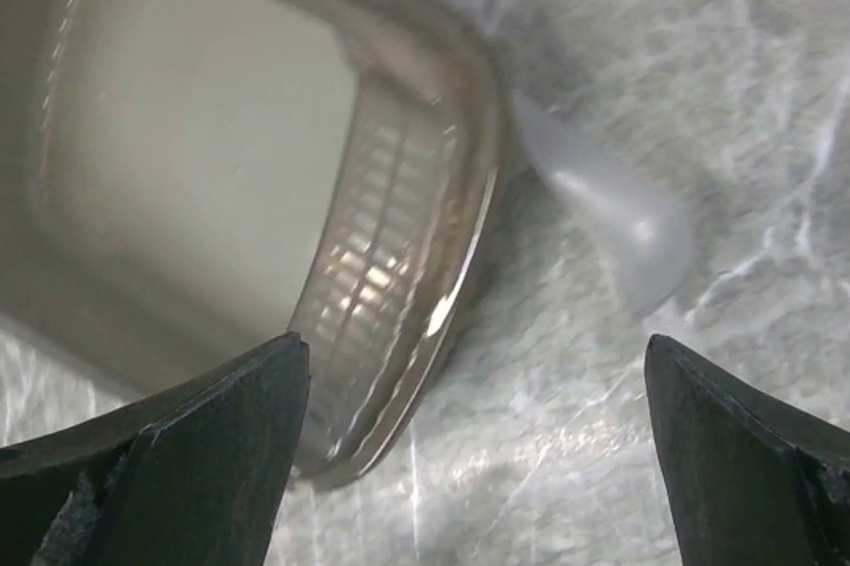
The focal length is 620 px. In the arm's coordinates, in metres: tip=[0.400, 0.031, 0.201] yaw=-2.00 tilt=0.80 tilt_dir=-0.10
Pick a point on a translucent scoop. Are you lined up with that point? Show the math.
Translucent scoop: at (637, 226)
Where the gripper would land, going straight down: (606, 260)
Gap right in the image ~ 0.016 m
Gap up in the image ~ 0.018 m
Image right, in the arm's axes = (cos(yaw), sin(yaw)) = (cos(-2.00), sin(-2.00)) = (-0.416, -0.909)
Image up, in the arm's axes = (-sin(yaw), cos(yaw)) = (0.909, -0.416)
Move = gap right * image right + gap up * image up = 0.016 * (-0.416, -0.909) + 0.018 * (0.909, -0.416) = (0.010, -0.022) m
Goal = tip + move = (0.400, 0.031) + (0.010, -0.022) = (0.410, 0.009) m
Length of the move = sqrt(0.010**2 + (-0.022)**2) = 0.024 m
Lined up (within 0.02 m)? 0.024 >= 0.02, so no
